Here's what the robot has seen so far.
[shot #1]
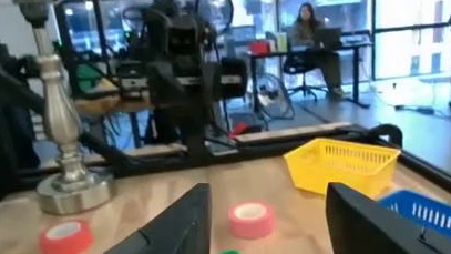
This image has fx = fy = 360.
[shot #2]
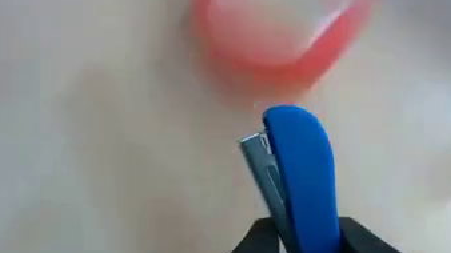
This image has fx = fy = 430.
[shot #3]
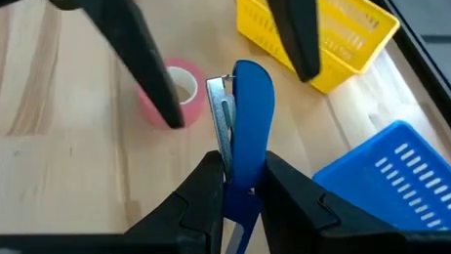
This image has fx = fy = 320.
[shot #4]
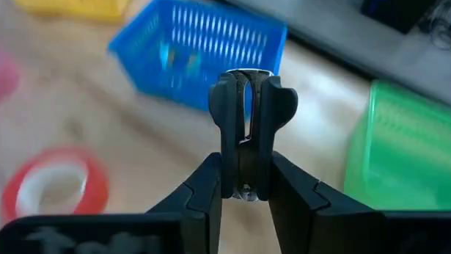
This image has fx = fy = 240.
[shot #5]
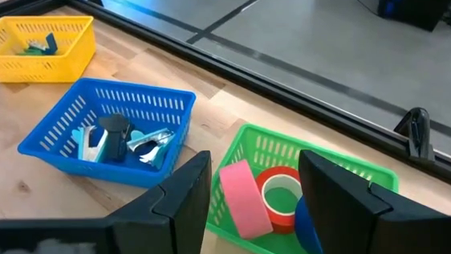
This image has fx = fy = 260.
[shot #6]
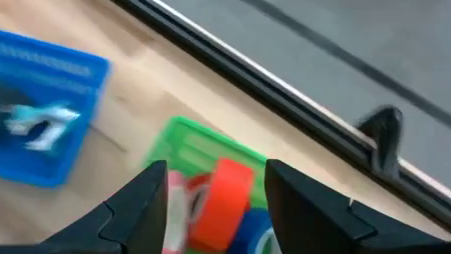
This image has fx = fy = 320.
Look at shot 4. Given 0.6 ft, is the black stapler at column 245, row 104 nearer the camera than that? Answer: Yes
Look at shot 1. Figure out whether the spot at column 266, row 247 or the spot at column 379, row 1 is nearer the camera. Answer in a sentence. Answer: The closer one is the spot at column 266, row 247.
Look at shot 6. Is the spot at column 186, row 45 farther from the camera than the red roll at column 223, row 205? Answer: Yes
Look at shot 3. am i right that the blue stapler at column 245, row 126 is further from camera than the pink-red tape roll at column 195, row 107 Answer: No
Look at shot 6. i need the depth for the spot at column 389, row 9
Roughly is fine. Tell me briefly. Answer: About 6 ft from the camera.
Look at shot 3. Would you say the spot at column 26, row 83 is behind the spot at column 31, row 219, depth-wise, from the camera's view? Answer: Yes
